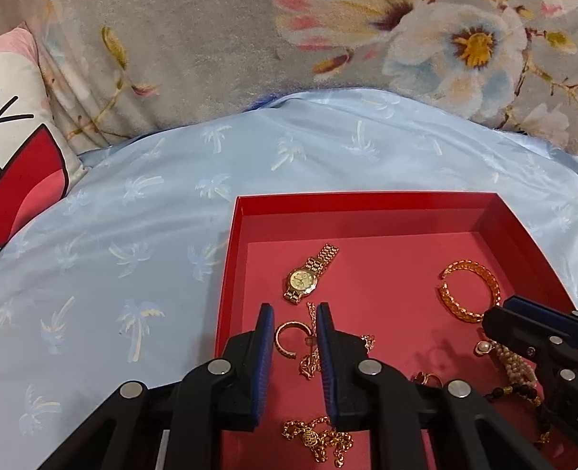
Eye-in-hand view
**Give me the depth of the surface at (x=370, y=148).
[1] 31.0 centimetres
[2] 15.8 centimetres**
1

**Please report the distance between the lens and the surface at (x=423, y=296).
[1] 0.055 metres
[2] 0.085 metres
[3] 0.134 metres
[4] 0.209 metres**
4

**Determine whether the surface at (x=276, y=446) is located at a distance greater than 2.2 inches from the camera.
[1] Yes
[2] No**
1

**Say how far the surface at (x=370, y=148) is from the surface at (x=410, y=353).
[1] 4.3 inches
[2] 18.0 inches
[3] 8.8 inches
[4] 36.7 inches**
3

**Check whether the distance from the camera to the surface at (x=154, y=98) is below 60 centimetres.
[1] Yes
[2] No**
1

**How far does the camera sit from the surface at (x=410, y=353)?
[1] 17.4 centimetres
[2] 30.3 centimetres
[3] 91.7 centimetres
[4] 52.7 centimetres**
1

